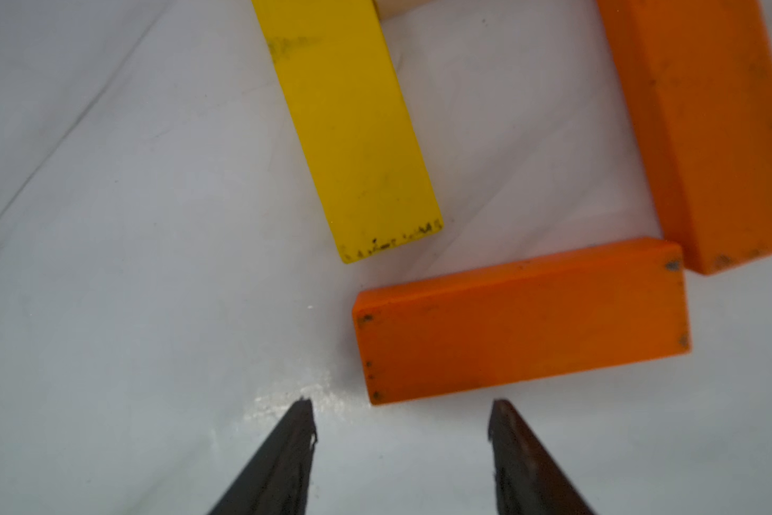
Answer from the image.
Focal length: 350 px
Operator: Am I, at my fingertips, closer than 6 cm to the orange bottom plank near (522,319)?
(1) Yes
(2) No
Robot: 1
